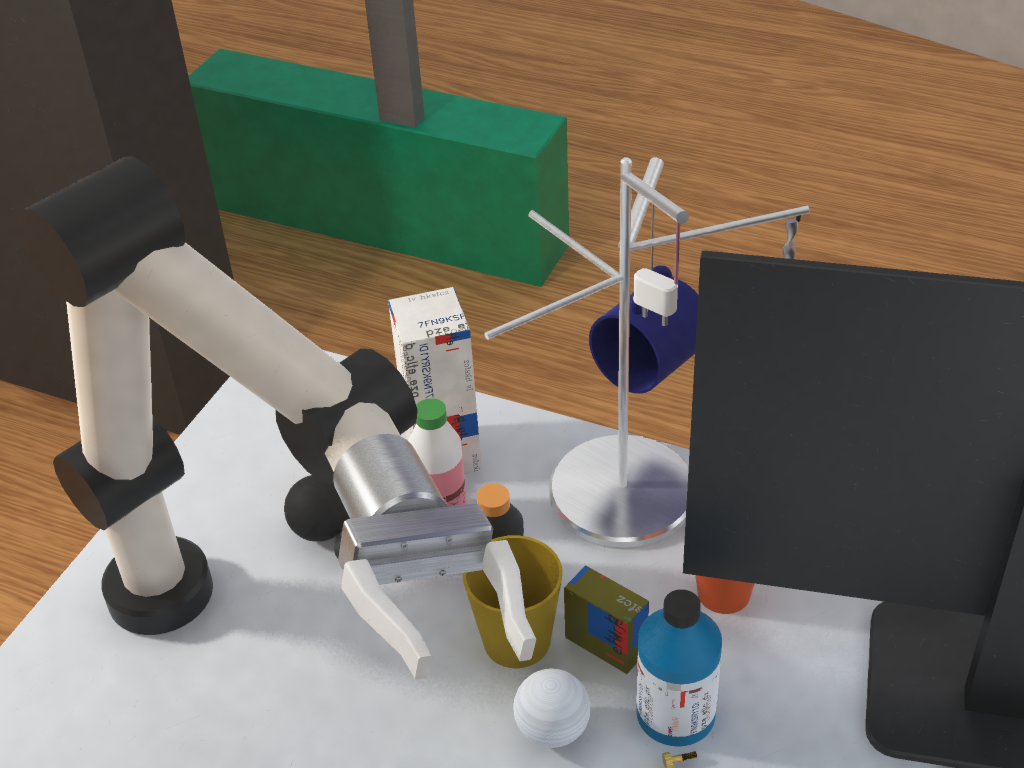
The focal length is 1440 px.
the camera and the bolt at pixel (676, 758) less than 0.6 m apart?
no

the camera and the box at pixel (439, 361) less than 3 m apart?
yes

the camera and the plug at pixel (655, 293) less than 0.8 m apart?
no

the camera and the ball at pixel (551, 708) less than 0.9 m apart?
no

